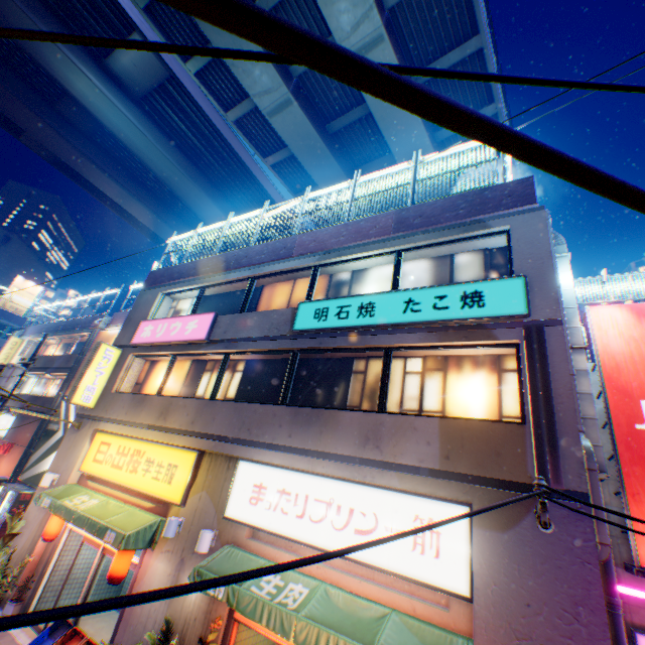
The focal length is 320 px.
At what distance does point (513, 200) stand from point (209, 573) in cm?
1062

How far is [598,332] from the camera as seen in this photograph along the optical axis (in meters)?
7.11

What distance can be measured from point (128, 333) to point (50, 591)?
8.98 m

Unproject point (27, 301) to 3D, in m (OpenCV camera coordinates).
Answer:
(-36.51, -2.56, 39.94)

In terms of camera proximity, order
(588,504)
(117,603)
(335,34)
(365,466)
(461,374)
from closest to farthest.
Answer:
(117,603), (588,504), (365,466), (461,374), (335,34)

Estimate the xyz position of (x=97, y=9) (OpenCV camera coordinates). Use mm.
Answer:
(-12572, -17466, 18000)

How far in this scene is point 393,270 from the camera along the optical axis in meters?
8.82

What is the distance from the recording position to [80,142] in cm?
2502

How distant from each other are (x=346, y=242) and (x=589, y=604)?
8.98m

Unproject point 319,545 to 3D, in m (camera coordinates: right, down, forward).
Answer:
(-0.05, 4.43, 6.40)

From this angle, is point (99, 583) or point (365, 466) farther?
point (99, 583)

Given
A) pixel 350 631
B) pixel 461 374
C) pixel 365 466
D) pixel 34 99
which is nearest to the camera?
pixel 350 631

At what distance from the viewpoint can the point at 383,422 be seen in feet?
22.5

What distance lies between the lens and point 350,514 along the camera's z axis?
6.41 meters

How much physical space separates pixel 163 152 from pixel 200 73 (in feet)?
22.7

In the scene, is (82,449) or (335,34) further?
(335,34)

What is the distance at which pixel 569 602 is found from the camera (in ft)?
14.5

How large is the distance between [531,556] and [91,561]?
13.8m

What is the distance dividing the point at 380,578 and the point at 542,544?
291cm

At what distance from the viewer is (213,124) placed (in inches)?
886

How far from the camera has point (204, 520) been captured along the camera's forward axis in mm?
8148

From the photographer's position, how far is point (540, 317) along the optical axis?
6328 mm

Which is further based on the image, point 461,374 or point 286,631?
point 461,374
